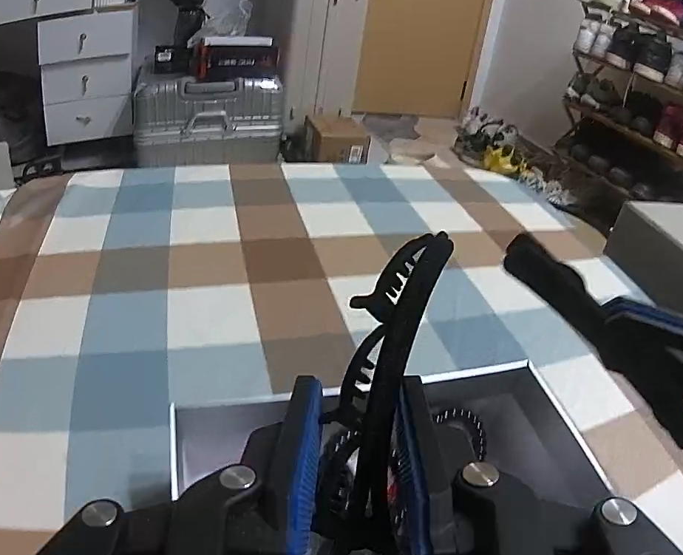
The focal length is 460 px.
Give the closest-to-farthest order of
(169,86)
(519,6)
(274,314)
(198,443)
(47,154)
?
(198,443) → (274,314) → (169,86) → (47,154) → (519,6)

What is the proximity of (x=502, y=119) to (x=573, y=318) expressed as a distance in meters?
2.449

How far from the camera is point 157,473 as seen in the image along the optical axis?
214 millimetres

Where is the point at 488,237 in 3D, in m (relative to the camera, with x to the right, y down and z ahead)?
(0.156, -0.042, 0.465)

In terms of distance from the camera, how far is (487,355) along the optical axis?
1.057 feet

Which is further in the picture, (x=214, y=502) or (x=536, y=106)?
(x=536, y=106)

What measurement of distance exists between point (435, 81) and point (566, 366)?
229.1 centimetres

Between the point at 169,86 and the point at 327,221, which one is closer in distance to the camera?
the point at 327,221

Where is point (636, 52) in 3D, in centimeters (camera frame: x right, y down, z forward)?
(96.9, -75.1, 113.7)

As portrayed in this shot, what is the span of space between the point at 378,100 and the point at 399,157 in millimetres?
632

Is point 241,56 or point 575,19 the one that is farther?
point 575,19

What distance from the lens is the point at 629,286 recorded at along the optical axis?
428mm

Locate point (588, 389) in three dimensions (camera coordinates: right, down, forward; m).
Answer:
(0.187, 0.085, 0.302)

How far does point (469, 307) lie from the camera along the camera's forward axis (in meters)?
0.364

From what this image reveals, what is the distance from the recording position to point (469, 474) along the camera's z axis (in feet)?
0.252

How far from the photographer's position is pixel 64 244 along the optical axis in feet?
1.181

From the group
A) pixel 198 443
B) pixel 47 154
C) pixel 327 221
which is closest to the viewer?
pixel 198 443

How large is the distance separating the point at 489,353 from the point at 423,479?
26.2 cm

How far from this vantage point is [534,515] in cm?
6.4

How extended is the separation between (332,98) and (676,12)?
130.0 centimetres

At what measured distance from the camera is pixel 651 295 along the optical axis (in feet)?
1.563

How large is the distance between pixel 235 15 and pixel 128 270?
4.830ft

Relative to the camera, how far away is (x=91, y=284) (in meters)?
0.325
